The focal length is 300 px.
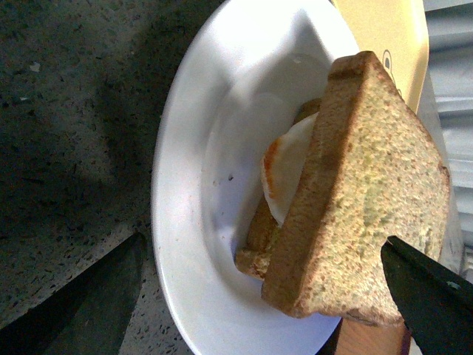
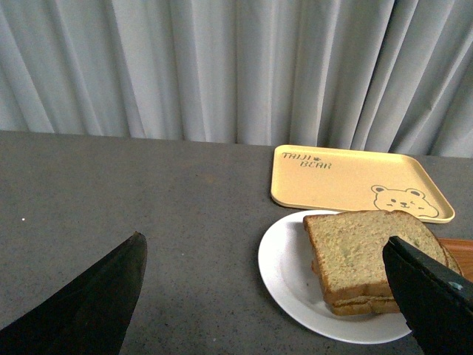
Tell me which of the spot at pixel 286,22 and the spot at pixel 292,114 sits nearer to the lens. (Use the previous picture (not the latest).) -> spot at pixel 286,22
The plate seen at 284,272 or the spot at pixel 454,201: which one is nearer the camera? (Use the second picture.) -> plate seen at 284,272
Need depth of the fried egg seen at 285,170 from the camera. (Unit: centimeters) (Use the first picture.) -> 14.2
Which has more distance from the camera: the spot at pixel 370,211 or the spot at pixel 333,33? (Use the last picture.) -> spot at pixel 333,33
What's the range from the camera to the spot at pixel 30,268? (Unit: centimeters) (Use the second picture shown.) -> 39.2
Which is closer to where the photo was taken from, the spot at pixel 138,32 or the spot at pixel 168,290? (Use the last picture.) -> spot at pixel 168,290
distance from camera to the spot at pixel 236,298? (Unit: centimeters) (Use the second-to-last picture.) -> 14.0
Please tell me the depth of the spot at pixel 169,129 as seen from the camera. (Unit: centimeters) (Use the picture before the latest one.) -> 9.2
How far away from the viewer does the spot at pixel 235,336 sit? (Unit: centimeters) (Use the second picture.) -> 31.3
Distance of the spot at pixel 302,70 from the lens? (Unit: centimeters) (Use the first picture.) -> 17.5
